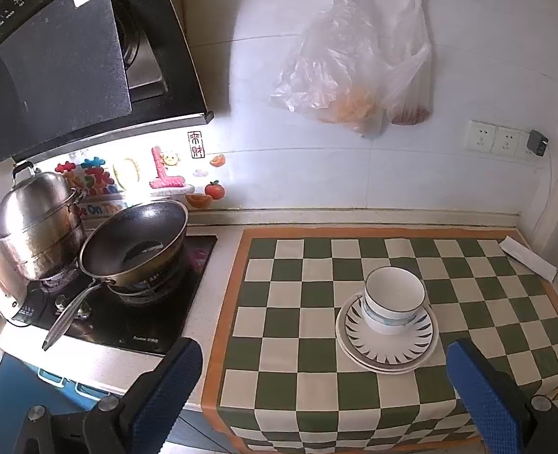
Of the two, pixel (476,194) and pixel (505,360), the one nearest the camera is pixel (505,360).
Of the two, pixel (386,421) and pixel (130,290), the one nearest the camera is pixel (386,421).
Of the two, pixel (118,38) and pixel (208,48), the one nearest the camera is pixel (118,38).
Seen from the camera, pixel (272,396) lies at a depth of 47.9cm.
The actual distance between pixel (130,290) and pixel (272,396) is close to 41.3cm.
